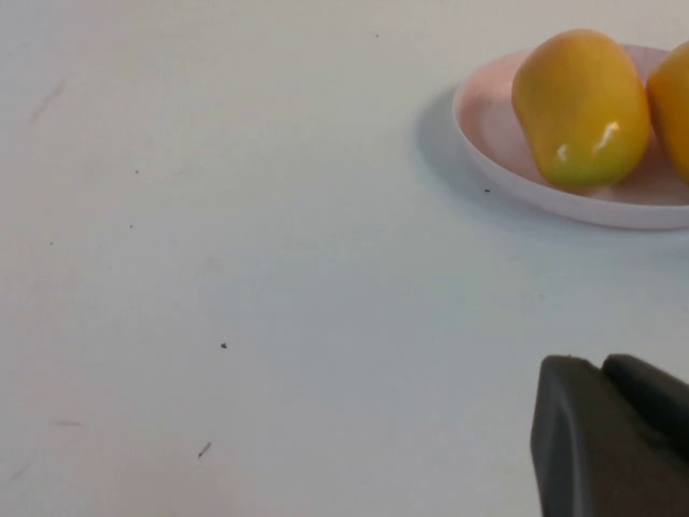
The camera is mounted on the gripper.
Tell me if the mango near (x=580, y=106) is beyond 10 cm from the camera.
yes
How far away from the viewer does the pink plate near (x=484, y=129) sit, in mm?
about 403 mm
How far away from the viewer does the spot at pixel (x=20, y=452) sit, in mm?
about 250 mm
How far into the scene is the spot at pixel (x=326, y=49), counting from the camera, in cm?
about 51.1 cm
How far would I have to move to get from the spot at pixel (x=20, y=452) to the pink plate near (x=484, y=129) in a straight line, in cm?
about 30.3 cm
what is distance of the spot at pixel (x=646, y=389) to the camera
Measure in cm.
about 9.7 cm
